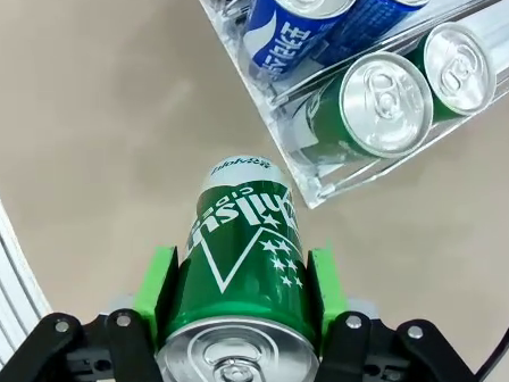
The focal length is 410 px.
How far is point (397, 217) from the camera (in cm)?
33.4
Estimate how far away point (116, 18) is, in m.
0.326
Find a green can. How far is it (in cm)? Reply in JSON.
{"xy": [239, 331], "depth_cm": 9.9}
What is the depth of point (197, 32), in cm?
33.0
